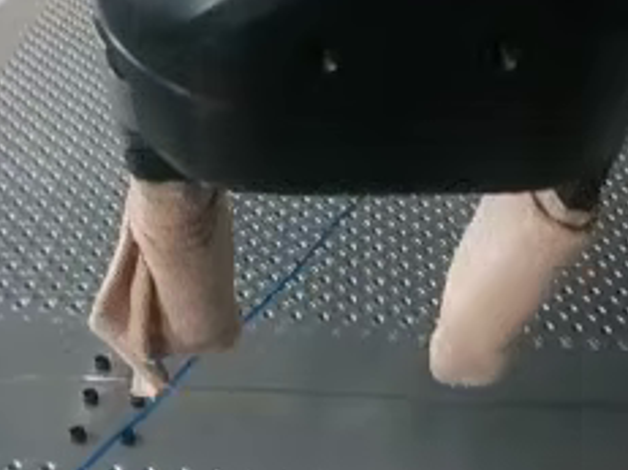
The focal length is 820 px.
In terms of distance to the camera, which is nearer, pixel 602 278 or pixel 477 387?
pixel 477 387

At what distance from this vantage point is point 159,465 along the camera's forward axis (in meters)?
0.487

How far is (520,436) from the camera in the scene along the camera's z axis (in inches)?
20.11

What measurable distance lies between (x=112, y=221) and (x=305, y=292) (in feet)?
0.587

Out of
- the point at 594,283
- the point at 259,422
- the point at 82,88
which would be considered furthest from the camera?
the point at 82,88

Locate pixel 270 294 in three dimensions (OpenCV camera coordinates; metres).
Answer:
(-0.032, 0.044, 0.603)

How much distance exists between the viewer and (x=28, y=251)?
642 millimetres

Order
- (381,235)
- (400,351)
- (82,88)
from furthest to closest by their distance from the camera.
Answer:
(82,88), (381,235), (400,351)

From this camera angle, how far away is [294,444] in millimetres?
501

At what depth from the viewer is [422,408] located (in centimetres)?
52.6

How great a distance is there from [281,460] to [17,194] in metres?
0.356

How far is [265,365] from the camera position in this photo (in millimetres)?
552

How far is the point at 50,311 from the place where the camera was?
0.589 metres

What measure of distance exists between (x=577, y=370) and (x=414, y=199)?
0.705 feet

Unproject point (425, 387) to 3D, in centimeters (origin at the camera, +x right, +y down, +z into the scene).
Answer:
(7.3, 10.0, 53.9)

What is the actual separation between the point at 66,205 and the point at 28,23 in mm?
365

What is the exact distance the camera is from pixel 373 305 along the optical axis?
59.9 cm

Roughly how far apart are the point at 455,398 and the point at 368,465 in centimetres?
8.0

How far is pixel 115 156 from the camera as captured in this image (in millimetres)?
747

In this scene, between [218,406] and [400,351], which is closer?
[218,406]

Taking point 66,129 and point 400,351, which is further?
point 66,129

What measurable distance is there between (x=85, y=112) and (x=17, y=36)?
0.193 metres

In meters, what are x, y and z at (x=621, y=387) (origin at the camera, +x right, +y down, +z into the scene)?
(0.202, 0.100, 0.545)
